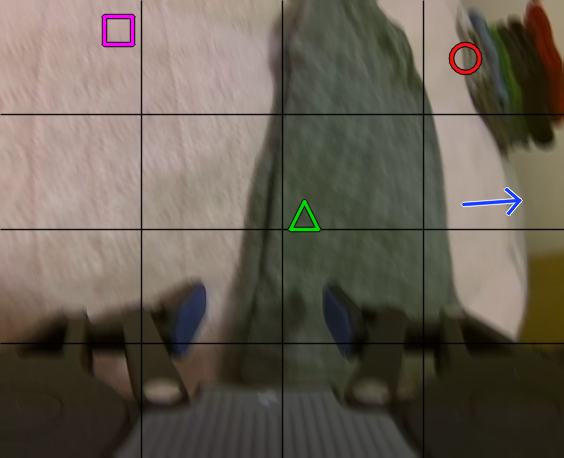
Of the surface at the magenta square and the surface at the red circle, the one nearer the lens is the surface at the magenta square.
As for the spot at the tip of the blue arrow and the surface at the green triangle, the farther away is the spot at the tip of the blue arrow.
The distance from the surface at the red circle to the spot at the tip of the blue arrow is 433 mm.
